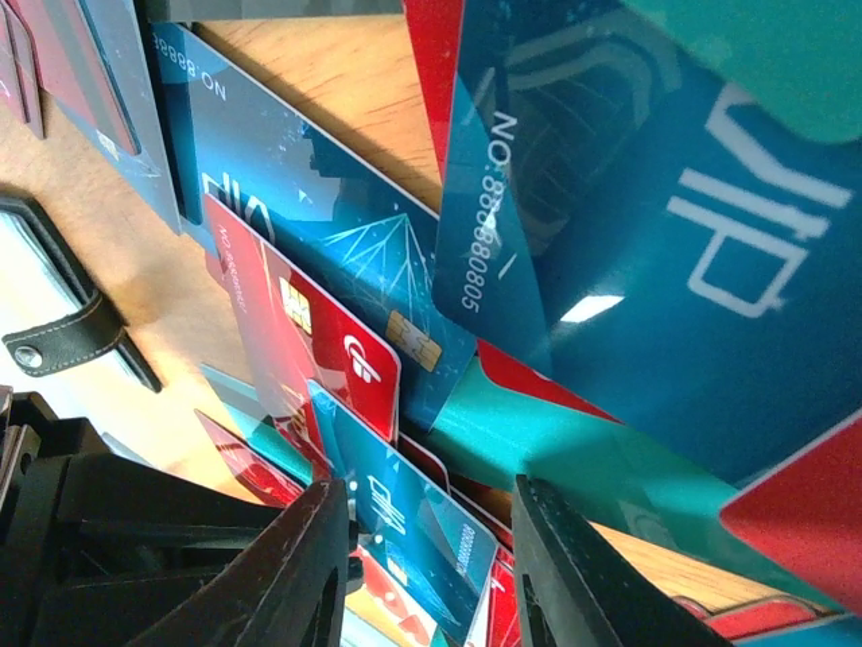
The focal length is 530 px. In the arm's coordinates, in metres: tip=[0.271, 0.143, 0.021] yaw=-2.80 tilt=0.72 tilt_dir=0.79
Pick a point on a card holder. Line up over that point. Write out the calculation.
Card holder: pixel (73, 322)
Going straight down, the gripper lands at: (469, 461)
Gap right in the picture: about -0.179 m
Gap up in the picture: about -0.053 m (as if seen from straight overhead; perspective puts the point's pixel above the landing spot)
Picture right, in the arm's axes = (cos(yaw), sin(yaw)) = (cos(-2.80), sin(-2.80)) = (-0.942, -0.335)
Picture up, in the arm's axes = (-sin(yaw), cos(yaw)) = (0.335, -0.942)
Move = gap right * picture right + gap up * picture up = -0.179 * (-0.942, -0.335) + (-0.053) * (0.335, -0.942) = (0.151, 0.110) m
New position = tip + move = (0.271, 0.143) + (0.151, 0.110) = (0.422, 0.253) m
Distance to move = sqrt(0.151^2 + 0.110^2) = 0.187 m
Lined up to begin with (within 0.02 m)? 0.187 >= 0.02, so no
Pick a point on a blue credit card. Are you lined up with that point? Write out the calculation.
Blue credit card: pixel (648, 241)
Going straight down, the gripper lands at: (469, 461)
Gap right in the picture: about 0.020 m
Gap up in the picture: about 0.060 m
Picture right, in the arm's axes = (cos(yaw), sin(yaw)) = (cos(-2.80), sin(-2.80)) = (-0.942, -0.335)
Picture up, in the arm's axes = (-sin(yaw), cos(yaw)) = (0.335, -0.942)
Move = gap right * picture right + gap up * picture up = 0.020 * (-0.942, -0.335) + 0.060 * (0.335, -0.942) = (0.001, -0.063) m
New position = tip + move = (0.271, 0.143) + (0.001, -0.063) = (0.272, 0.080) m
Distance to move = sqrt(0.001^2 + (-0.063)^2) = 0.063 m
Lined up (within 0.02 m)? 0.063 >= 0.02, so no
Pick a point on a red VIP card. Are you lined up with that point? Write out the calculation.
Red VIP card: pixel (798, 515)
Going straight down, the gripper lands at: (469, 461)
Gap right in the picture: about 0.045 m
Gap up in the picture: about 0.033 m (as if seen from straight overhead; perspective puts the point's pixel below the landing spot)
Picture right, in the arm's axes = (cos(yaw), sin(yaw)) = (cos(-2.80), sin(-2.80)) = (-0.942, -0.335)
Picture up, in the arm's axes = (-sin(yaw), cos(yaw)) = (0.335, -0.942)
Move = gap right * picture right + gap up * picture up = 0.045 * (-0.942, -0.335) + 0.033 * (0.335, -0.942) = (-0.031, -0.046) m
New position = tip + move = (0.271, 0.143) + (-0.031, -0.046) = (0.240, 0.097) m
Distance to move = sqrt((-0.031)^2 + (-0.046)^2) = 0.055 m
Lined up (within 0.02 m)? 0.055 >= 0.02, so no
